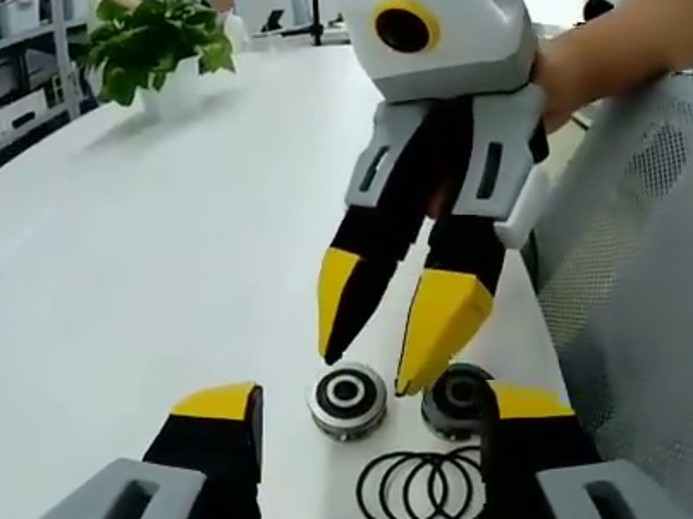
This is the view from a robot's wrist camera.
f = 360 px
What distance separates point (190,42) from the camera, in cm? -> 60.1 centimeters
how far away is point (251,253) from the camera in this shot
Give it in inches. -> 12.5 inches
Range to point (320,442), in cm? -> 18.0 centimeters
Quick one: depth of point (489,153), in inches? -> 5.2 inches
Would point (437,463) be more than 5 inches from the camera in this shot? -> Yes
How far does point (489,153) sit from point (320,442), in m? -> 0.166 meters
